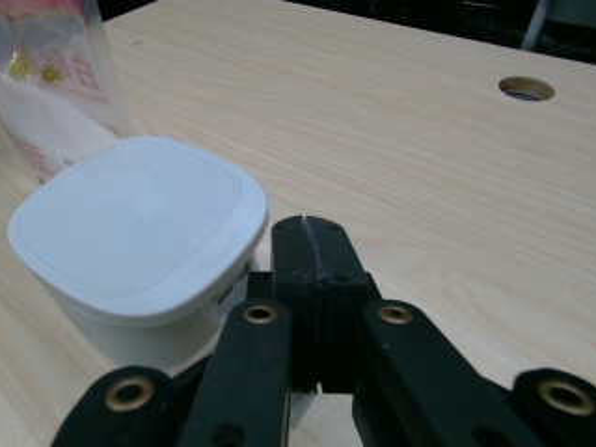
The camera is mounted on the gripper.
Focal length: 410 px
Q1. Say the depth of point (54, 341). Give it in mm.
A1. 227

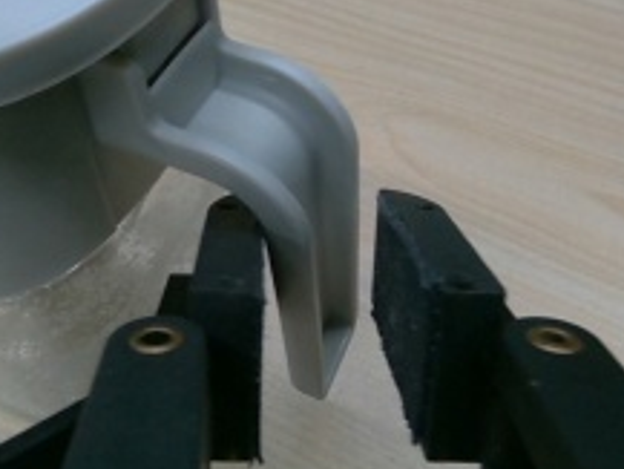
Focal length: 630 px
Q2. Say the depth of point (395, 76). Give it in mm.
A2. 230

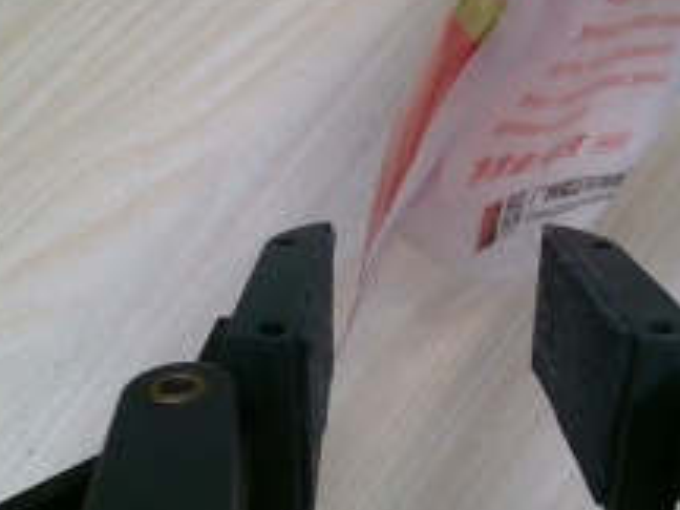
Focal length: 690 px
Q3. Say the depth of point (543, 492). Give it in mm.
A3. 166

